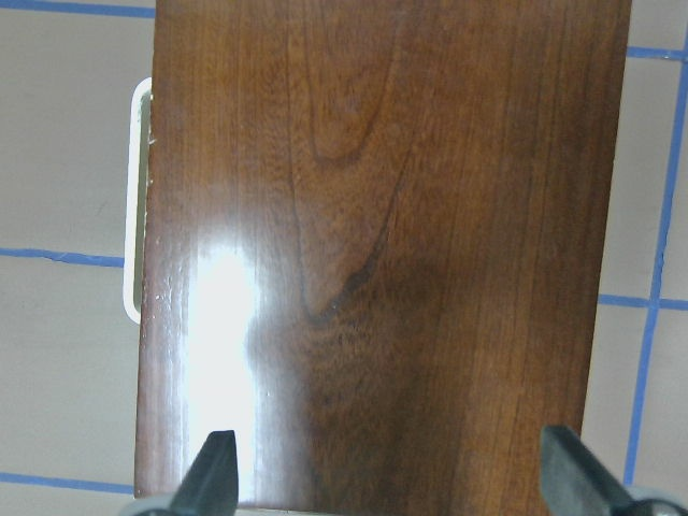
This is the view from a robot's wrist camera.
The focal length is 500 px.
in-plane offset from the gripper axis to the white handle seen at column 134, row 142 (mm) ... left by 163 / up by 118
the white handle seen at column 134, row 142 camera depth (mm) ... 351
